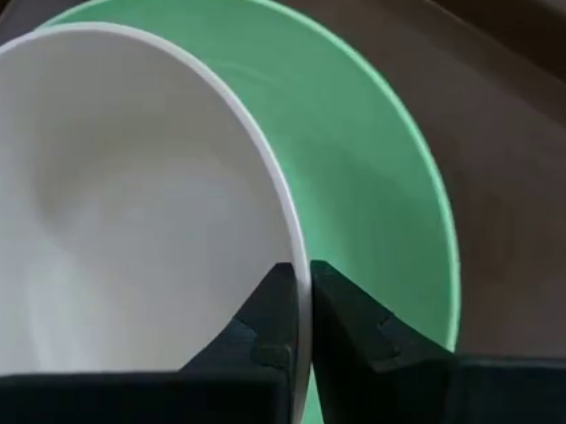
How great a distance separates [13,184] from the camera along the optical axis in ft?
0.551

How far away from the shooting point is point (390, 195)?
0.566 ft

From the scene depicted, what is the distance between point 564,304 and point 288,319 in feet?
0.519

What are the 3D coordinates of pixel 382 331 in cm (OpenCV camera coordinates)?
(1.5, 1.9, 6.8)

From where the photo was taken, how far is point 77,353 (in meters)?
0.180

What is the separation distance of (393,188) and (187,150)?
3.16 inches

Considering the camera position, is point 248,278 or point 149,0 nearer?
point 248,278

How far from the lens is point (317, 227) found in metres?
0.197

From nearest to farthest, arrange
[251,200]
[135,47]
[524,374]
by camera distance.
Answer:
1. [524,374]
2. [135,47]
3. [251,200]

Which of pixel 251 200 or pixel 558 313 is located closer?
pixel 251 200

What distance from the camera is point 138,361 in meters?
0.177

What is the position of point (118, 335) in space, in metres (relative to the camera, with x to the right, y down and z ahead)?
(-0.070, 0.053, 0.179)

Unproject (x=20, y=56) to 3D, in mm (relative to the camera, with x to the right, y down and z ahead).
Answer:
(-86, -51, 135)

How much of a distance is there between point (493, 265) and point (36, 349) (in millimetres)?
198

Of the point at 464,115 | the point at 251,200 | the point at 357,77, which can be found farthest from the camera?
the point at 464,115

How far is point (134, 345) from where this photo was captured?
178 millimetres

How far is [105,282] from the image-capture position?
181 millimetres

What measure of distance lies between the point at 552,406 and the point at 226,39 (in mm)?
183

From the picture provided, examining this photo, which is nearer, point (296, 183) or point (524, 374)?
point (524, 374)

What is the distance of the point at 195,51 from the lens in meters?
0.197

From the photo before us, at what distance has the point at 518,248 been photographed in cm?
18.6

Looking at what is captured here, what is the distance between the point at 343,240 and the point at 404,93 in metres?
0.072

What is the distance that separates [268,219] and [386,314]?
67mm
